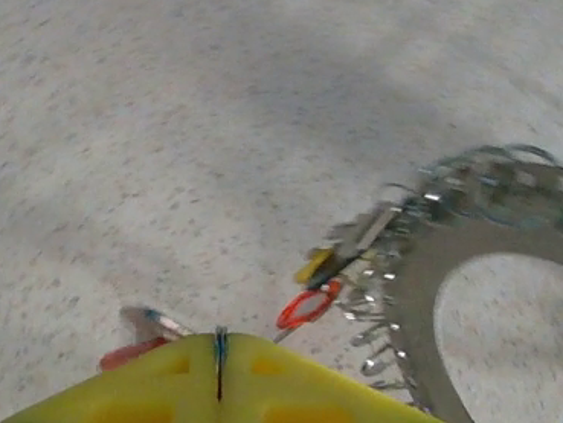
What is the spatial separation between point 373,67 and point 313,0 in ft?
0.21

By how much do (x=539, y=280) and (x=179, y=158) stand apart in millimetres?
235

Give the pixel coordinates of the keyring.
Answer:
[517, 209]

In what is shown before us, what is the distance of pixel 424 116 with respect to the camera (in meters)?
0.41

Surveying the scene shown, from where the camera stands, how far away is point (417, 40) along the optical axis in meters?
0.43

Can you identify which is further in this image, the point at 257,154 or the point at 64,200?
the point at 257,154

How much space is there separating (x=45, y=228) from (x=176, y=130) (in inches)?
3.57

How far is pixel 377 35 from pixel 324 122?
0.09m

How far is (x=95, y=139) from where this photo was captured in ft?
0.99

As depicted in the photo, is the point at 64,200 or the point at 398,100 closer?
the point at 64,200

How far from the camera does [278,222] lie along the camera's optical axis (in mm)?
330

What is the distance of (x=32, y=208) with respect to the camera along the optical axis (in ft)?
0.91

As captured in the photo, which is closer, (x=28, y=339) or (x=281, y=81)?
(x=28, y=339)

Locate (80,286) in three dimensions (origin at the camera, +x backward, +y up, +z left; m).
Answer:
(-0.273, -0.035, 0.094)

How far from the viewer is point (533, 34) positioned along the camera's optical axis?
49.0 centimetres

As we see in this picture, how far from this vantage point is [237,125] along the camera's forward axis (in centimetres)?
34.2

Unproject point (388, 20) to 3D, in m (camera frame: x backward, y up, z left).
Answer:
(-0.429, 0.138, -0.077)

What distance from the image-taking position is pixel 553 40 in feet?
1.63
